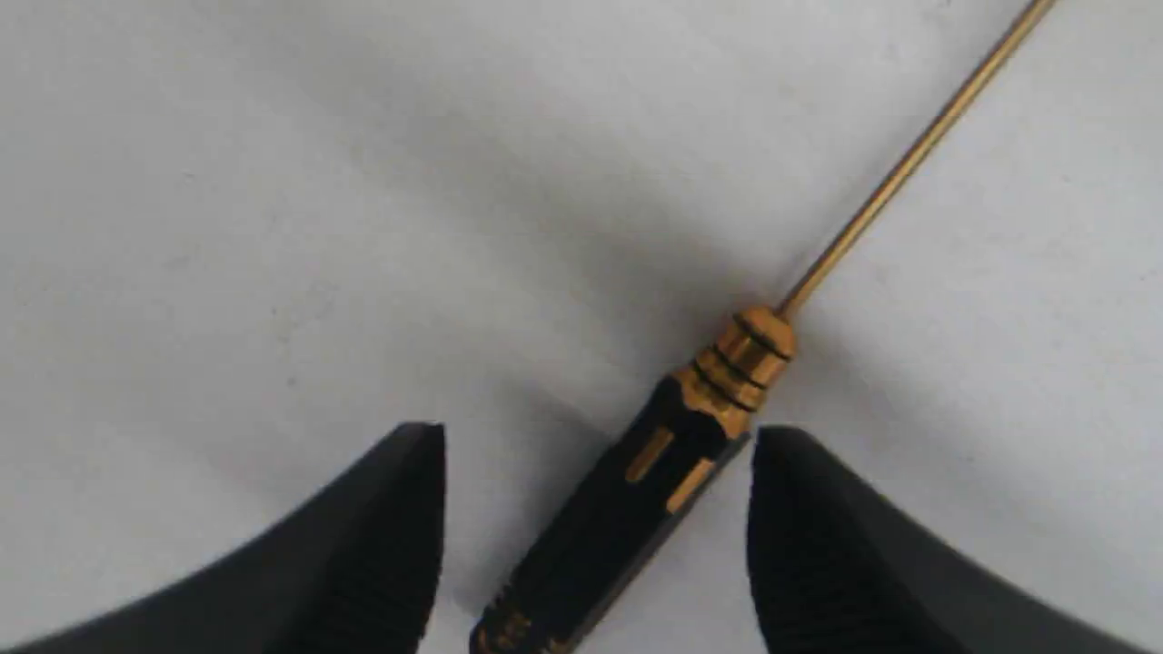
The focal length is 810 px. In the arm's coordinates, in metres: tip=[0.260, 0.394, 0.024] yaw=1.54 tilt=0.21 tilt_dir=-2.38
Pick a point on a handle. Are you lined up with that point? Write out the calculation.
Handle: pixel (637, 503)
Going straight down, the gripper lands at: (622, 405)
Gap right in the picture ≈ 0.004 m
Gap up in the picture ≈ -0.013 m
Picture right, in the arm's axes = (cos(yaw), sin(yaw)) = (cos(1.54), sin(1.54)) = (0.031, 1.000)
Picture up, in the arm's axes = (-sin(yaw), cos(yaw)) = (-1.000, 0.031)
Move = gap right * picture right + gap up * picture up = 0.004 * (0.031, 1.000) + (-0.013) * (-1.000, 0.031) = (0.013, 0.004) m
Goal = tip + move = (0.260, 0.394) + (0.013, 0.004) = (0.273, 0.398) m
Length of the move = sqrt(0.013^2 + 0.004^2) = 0.014 m
Lined up (within 0.02 m)? 0.014 < 0.02, so yes
